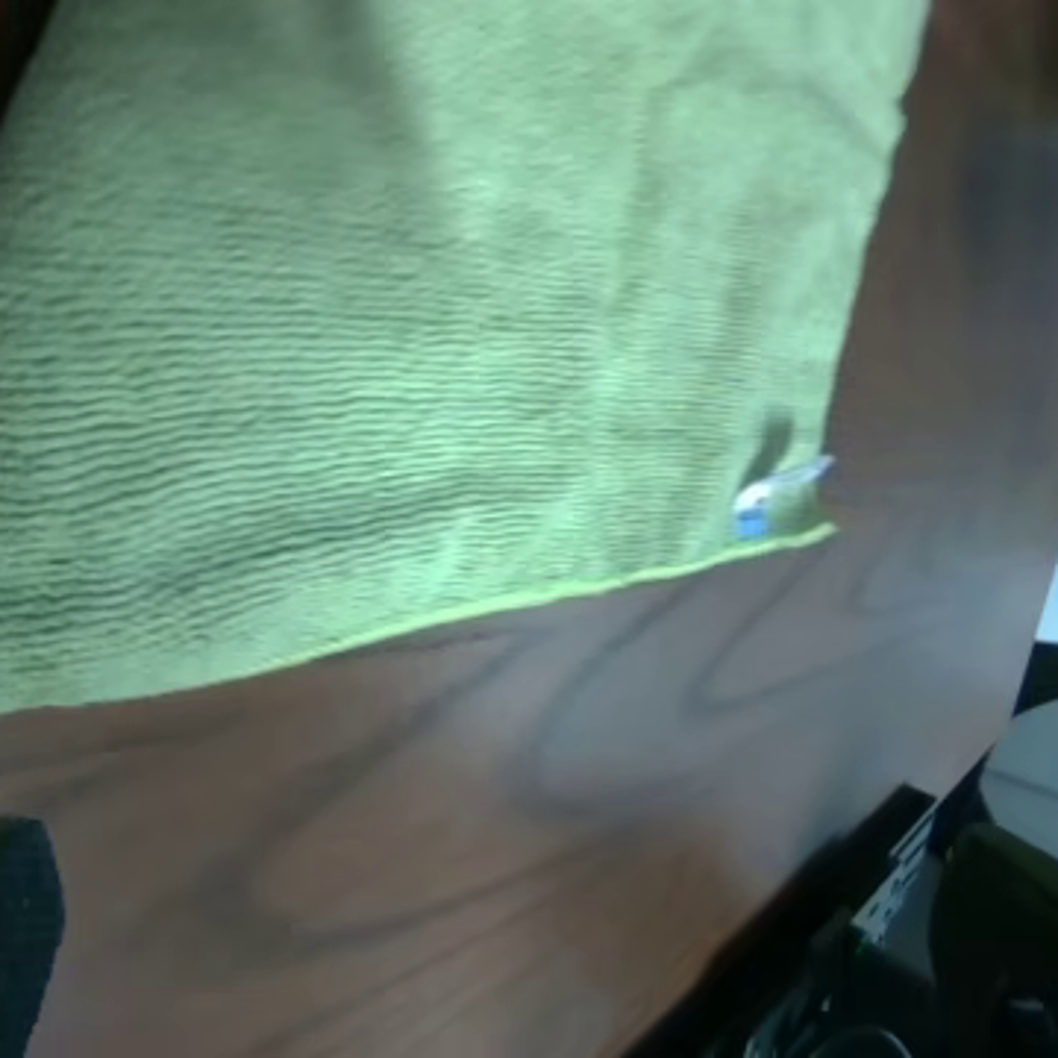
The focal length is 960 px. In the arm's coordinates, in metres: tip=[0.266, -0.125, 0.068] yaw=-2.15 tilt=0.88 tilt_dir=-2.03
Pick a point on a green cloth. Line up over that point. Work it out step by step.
Green cloth: at (377, 333)
Spot straight below the gripper: (105, 648)
Error right in the image: about 0.062 m
Error up in the image: about 0.036 m
Image right, in the arm's axes = (cos(yaw), sin(yaw)) = (cos(-2.15), sin(-2.15)) = (-0.547, -0.837)
Image up, in the arm's axes = (-sin(yaw), cos(yaw)) = (0.837, -0.547)
Move = error right * image right + error up * image up = 0.062 * (-0.547, -0.837) + 0.036 * (0.837, -0.547) = (-0.004, -0.072) m
New position = tip + move = (0.266, -0.125) + (-0.004, -0.072) = (0.262, -0.197) m
Distance to move = sqrt((-0.004)^2 + (-0.072)^2) = 0.072 m
Lined up before the move (within 0.02 m)? 0.072 >= 0.02, so no
